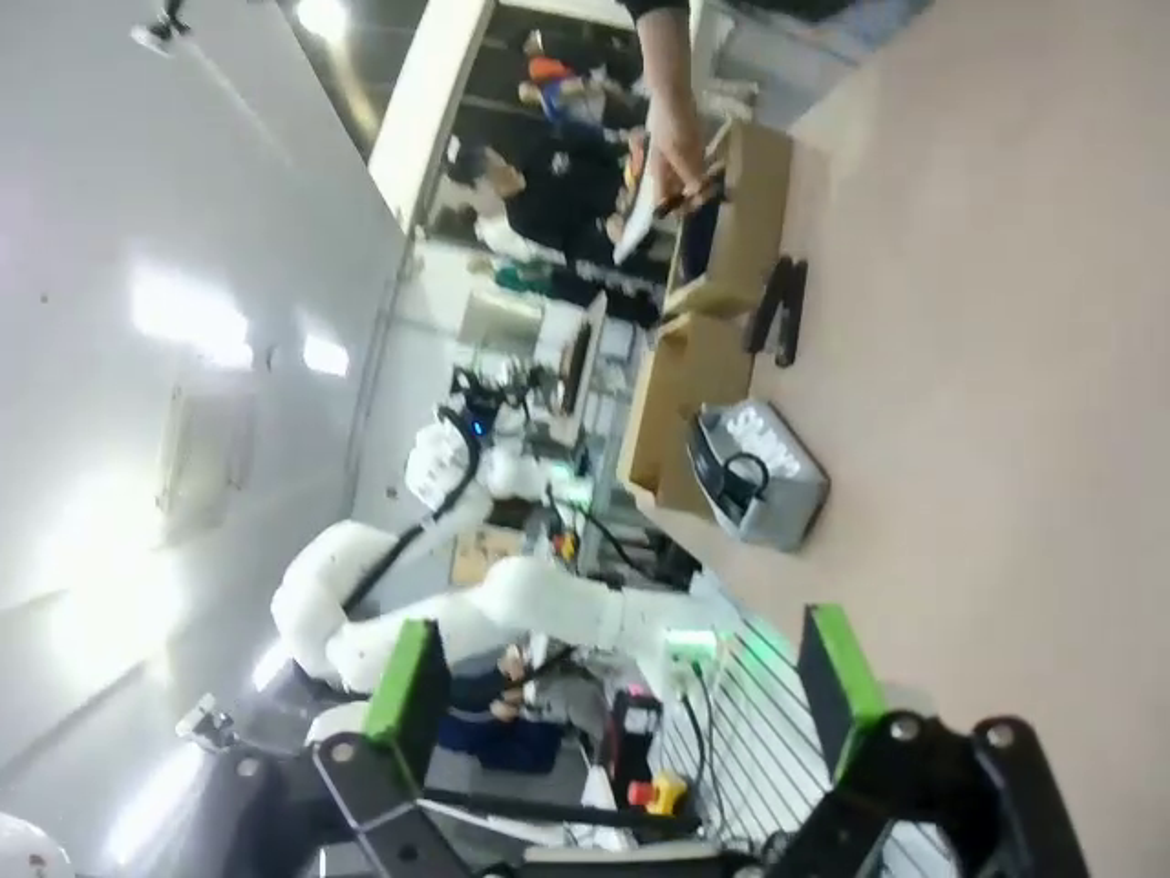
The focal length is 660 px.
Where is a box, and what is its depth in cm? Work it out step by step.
Location: (697, 364)
Endpoints: (659, 507), (710, 319)
Size in pixels = √((710 - 659)² + (507 - 319)²) = 195 px
Physical size ≈ 23.4 cm
Depth = focal length · physical size / size in pixels = 660 · 23.4 / 195 = 79.2 cm
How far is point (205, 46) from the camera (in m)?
1.858
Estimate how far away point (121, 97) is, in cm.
152.7
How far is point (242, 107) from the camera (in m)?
2.287
